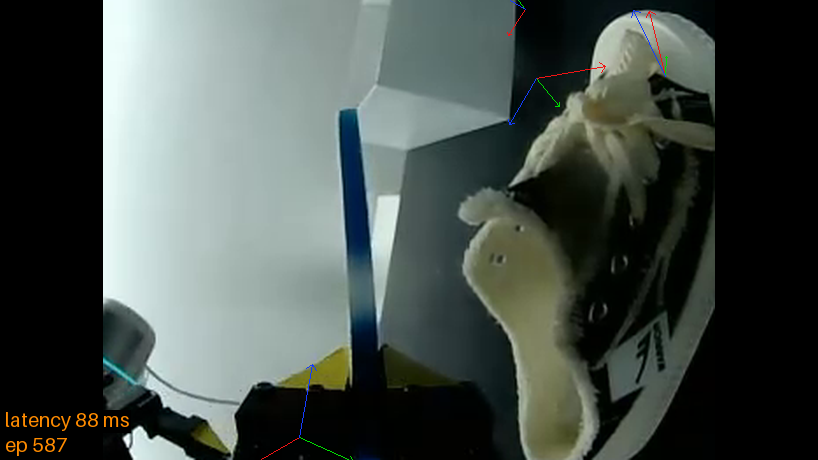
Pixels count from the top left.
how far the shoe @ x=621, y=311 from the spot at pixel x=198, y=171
about 1.61 m
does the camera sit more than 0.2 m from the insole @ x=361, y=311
no
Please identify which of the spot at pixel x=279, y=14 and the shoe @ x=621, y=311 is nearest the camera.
the shoe @ x=621, y=311
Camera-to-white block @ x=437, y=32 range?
about 0.32 m
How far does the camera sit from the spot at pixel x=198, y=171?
about 1.38 m
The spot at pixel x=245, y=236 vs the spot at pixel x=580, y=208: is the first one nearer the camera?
no
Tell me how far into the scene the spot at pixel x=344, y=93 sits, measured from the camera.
about 1.49 m
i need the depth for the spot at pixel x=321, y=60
about 1.44 m
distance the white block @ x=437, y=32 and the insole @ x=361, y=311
about 0.31 m
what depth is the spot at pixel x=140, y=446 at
about 1.34 m
